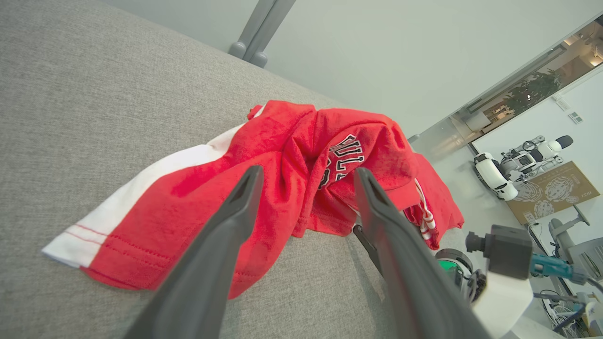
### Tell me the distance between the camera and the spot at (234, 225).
About 2.9 inches.

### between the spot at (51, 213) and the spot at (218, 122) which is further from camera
The spot at (218, 122).

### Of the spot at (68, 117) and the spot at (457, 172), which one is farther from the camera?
The spot at (457, 172).

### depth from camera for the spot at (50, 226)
About 4.3 inches.

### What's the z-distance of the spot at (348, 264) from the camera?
About 8.7 inches.

